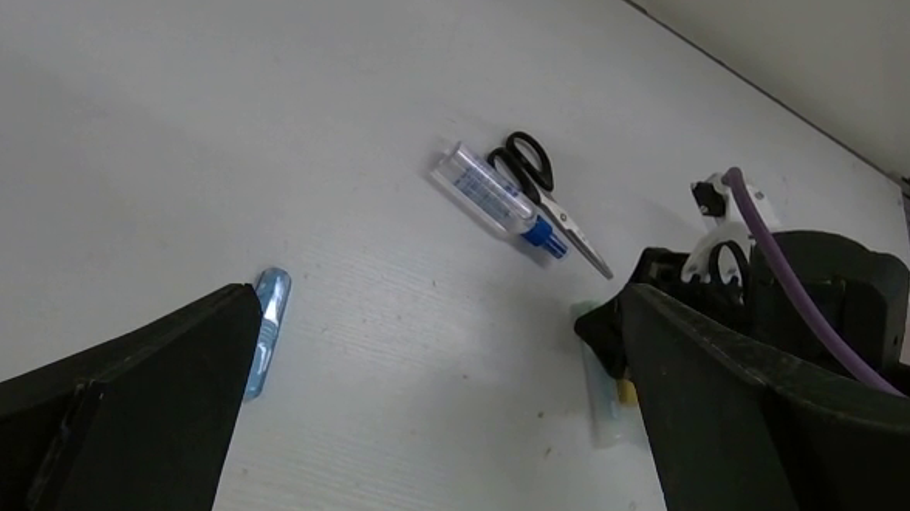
sideways move needed to align with the scissors?
(A) 3 inches to the left
(B) 3 inches to the right
Answer: B
Moving forward 25 inches along where it's aimed, does the hand stay short of the scissors?
(A) Yes
(B) No
Answer: B
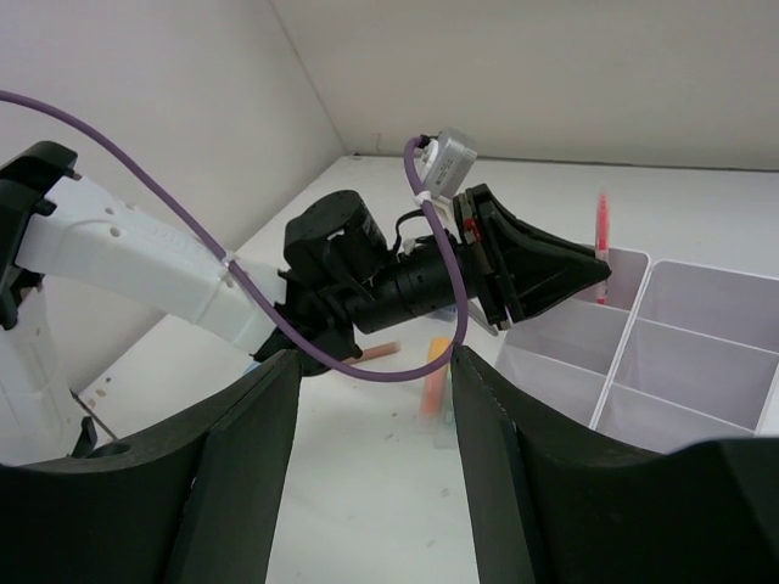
sideways move needed to align with the pen at [604, 256]?
(A) 7 inches to the right
(B) 7 inches to the left
Answer: A
Moving forward 3 inches along where it's aimed, does the hand stay short of the organiser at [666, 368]?
(A) No
(B) Yes
Answer: B
